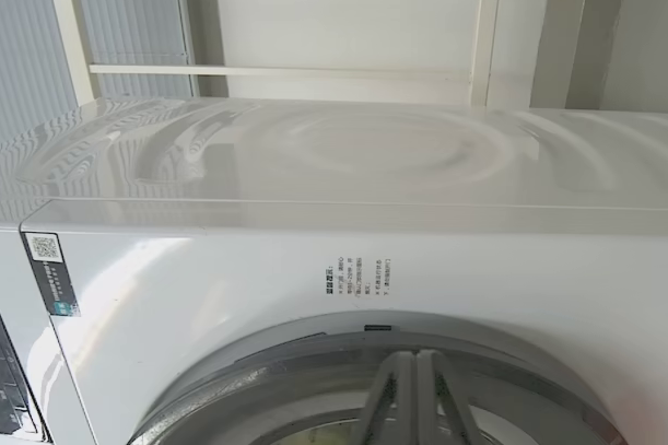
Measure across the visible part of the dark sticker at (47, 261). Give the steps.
True span ~ 6.1 cm
Edges: (38, 233), (64, 315)
Span in the image = sqrt((64 - 38)**2 + (315 - 233)**2) = 86 px
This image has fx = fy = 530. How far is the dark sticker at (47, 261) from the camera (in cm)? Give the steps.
Distance from the camera = focal length * true span / span in the image = 530 * 6.1 / 86 = 37.6 cm
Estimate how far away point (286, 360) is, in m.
0.35
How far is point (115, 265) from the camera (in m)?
0.35
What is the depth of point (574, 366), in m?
0.40
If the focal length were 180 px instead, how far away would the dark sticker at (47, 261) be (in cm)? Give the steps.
Distance from the camera = focal length * true span / span in the image = 180 * 6.1 / 86 = 12.8 cm
